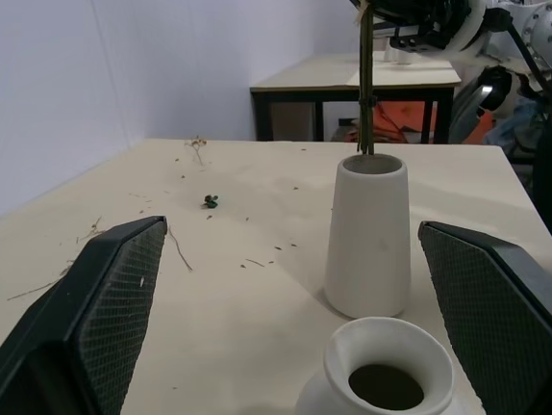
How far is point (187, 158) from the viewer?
780mm

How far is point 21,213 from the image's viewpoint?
59.4cm

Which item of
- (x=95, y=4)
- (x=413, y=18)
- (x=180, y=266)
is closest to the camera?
(x=413, y=18)

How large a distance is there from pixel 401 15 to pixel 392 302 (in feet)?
0.74

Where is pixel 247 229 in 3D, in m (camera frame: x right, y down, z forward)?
(-0.037, 0.029, 0.489)

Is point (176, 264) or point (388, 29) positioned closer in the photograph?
point (388, 29)

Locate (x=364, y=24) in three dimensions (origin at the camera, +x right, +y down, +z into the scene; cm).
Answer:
(6.0, -12.3, 25.4)

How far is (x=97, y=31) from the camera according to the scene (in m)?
0.72

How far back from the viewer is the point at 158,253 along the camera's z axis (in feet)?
0.32

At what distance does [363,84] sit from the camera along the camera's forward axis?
0.884 feet

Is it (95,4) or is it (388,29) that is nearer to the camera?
(388,29)

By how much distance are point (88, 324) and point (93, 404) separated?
0.049 feet

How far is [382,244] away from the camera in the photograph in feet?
1.00

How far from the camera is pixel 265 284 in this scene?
1.264 ft

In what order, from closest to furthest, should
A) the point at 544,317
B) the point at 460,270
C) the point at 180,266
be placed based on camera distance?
the point at 544,317 → the point at 460,270 → the point at 180,266

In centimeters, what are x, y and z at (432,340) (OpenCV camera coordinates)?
(6.4, 5.4, 15.5)

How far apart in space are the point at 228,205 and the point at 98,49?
0.45m

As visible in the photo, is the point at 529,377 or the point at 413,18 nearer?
the point at 529,377

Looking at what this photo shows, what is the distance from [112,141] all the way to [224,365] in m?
0.64

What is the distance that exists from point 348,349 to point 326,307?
0.19 metres

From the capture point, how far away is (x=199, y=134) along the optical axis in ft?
3.46

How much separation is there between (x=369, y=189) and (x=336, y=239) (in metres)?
0.06

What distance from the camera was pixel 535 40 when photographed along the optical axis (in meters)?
0.33
